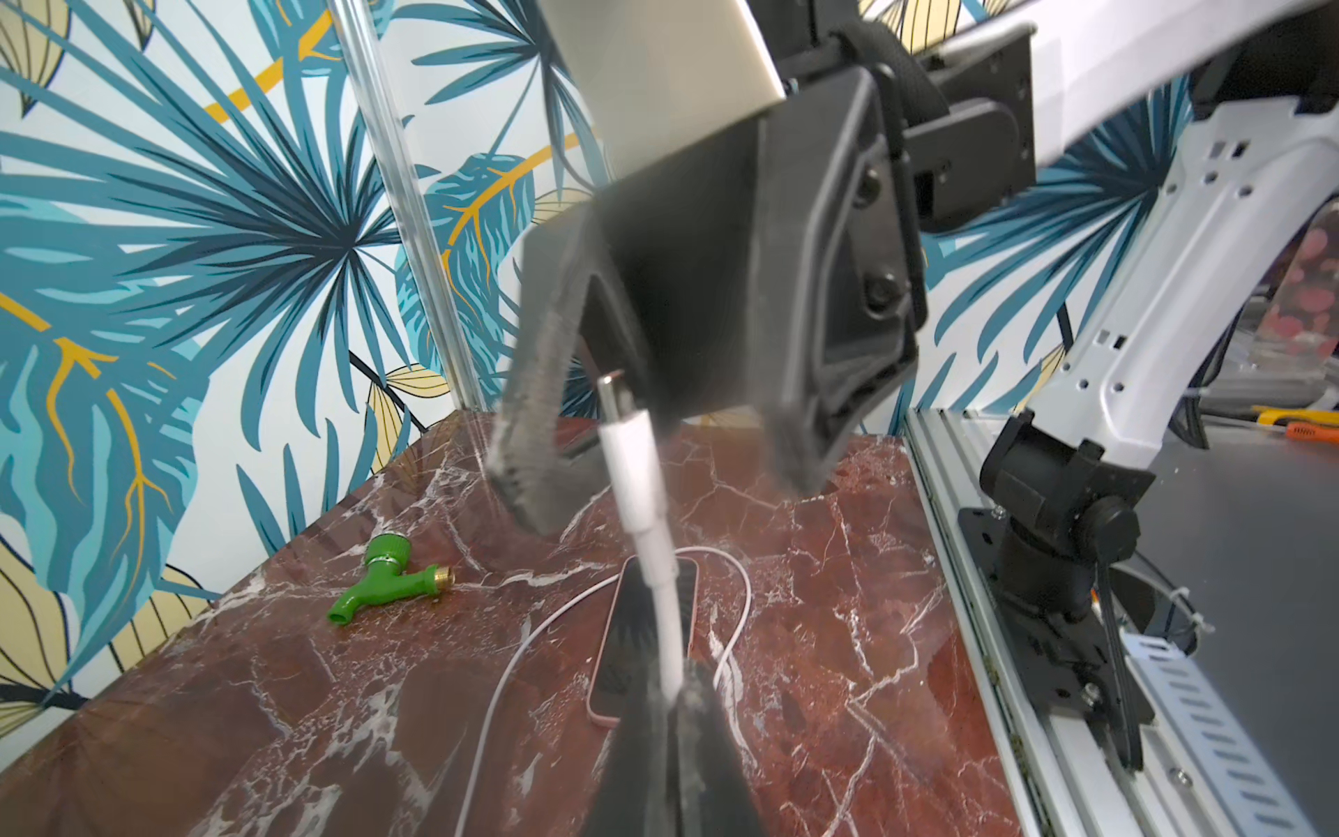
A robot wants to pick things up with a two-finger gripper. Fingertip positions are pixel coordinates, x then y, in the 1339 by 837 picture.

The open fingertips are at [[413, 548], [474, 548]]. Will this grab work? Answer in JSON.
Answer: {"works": false, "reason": "slips"}

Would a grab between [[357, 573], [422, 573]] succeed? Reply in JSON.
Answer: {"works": true}

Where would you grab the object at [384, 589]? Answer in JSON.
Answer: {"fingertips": [[397, 608], [418, 545]]}

